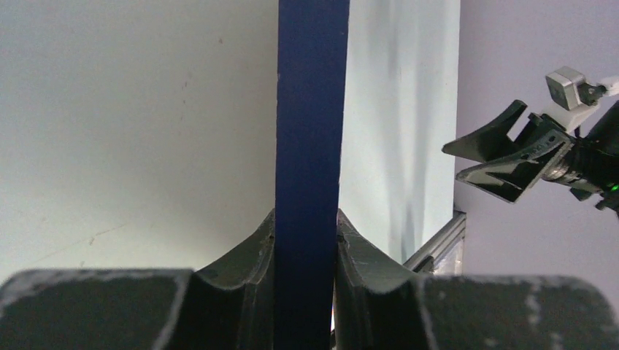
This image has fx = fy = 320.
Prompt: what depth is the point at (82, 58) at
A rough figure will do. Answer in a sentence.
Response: It's about 23 centimetres away.

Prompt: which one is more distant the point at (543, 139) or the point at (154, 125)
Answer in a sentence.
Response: The farther one is the point at (543, 139).

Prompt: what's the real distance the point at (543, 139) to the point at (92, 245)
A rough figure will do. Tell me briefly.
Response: Estimated: 48 centimetres.

